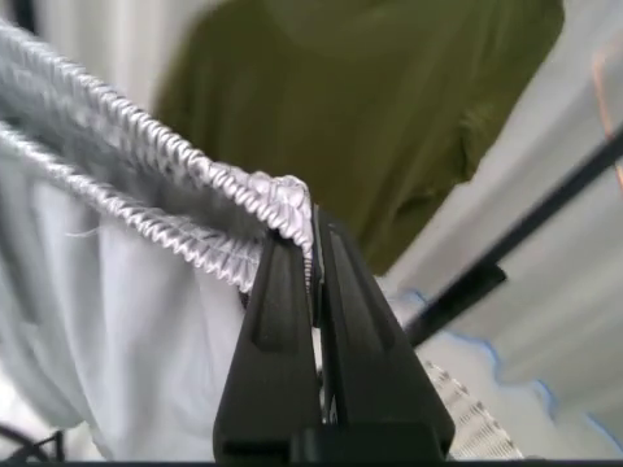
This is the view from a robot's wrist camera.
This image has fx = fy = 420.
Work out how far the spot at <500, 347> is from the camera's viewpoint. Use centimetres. About 138.0 centimetres
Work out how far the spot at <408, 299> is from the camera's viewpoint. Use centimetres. About 143.7 centimetres
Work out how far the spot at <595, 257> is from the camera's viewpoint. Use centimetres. About 108.2 centimetres
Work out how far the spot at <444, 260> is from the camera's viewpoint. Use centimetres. About 128.0 centimetres
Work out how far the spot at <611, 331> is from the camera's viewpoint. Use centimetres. About 115.9 centimetres
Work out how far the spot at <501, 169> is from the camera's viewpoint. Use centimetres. About 103.8 centimetres
